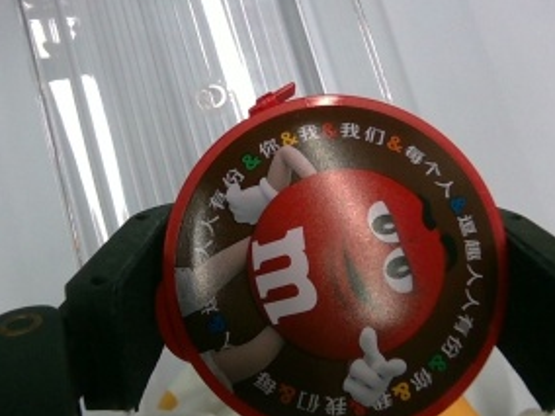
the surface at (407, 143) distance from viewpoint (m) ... 0.08
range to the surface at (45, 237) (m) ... 0.24
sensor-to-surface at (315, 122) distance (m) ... 0.08
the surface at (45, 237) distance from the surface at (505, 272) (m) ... 0.24
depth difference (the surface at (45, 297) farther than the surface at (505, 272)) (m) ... 0.16
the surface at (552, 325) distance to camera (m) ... 0.07
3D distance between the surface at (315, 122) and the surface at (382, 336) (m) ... 0.04
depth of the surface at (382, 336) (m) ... 0.08
